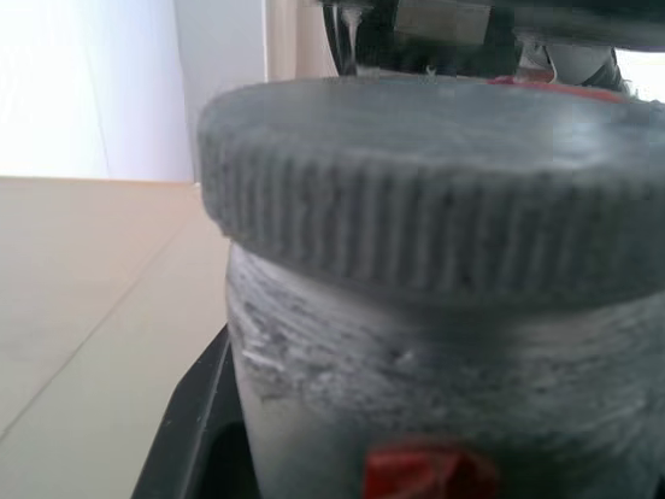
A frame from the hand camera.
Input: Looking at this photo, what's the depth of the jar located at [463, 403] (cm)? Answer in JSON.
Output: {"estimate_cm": 5.8}
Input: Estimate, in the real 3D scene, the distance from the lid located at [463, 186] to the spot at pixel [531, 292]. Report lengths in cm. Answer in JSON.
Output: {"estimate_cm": 1.5}
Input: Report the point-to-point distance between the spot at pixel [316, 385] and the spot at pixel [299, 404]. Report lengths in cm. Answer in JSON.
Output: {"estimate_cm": 0.4}
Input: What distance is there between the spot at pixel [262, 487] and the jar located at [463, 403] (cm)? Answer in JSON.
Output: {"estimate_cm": 3.1}
